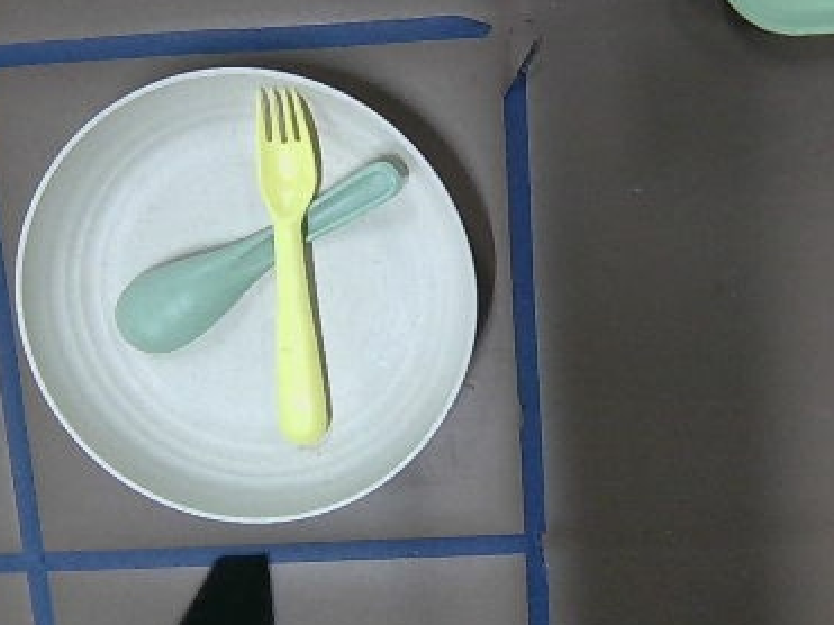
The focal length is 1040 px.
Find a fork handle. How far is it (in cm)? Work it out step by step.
Pixel: (304, 412)
Endpoints: (300, 219), (304, 443)
Size in pixels = √((304 − 300)² + (443 − 219)²) = 224 px
True size ≈ 10.4 cm
Distance from the camera = focal length × true size / size in pixels = 1040 × 10.4 / 224 = 48.3 cm
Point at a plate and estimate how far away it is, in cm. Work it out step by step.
Pixel: (153, 180)
Endpoints: (81, 129), (410, 458)
Size in pixels = √((410 − 81)² + (458 − 129)²) = 465 px
True size ≈ 20.2 cm
Distance from the camera = focal length × true size / size in pixels = 1040 × 20.2 / 465 = 45.2 cm
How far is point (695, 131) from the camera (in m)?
0.456
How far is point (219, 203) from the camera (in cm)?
46.7
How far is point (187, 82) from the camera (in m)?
0.441
